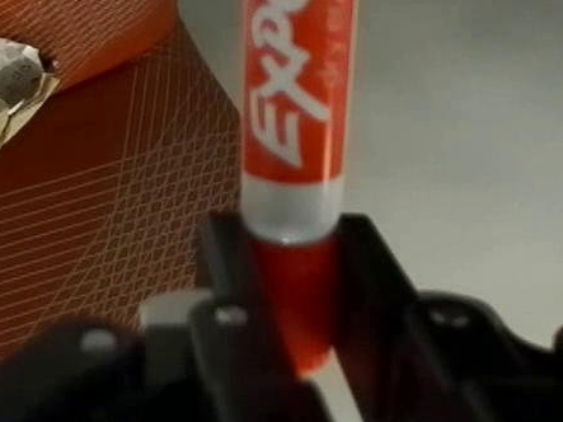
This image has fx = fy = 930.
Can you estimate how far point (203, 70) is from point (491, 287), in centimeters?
46.7 cm.
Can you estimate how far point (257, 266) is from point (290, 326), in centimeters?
1.6 cm.
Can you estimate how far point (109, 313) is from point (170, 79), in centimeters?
31.3 cm.
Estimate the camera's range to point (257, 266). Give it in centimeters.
15.0 cm.
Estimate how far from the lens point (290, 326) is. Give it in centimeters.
16.1 cm.
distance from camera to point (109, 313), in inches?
42.2 in.
